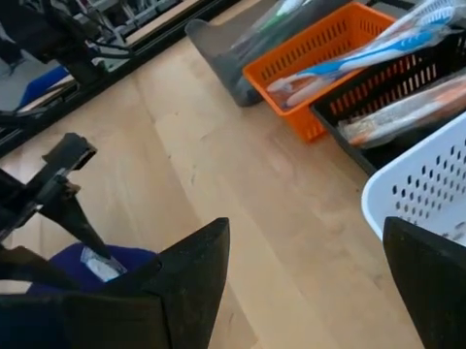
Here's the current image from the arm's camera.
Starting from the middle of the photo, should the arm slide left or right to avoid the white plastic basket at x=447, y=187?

left

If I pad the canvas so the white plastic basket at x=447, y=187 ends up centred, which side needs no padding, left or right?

left

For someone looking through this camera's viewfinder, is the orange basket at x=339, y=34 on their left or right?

right

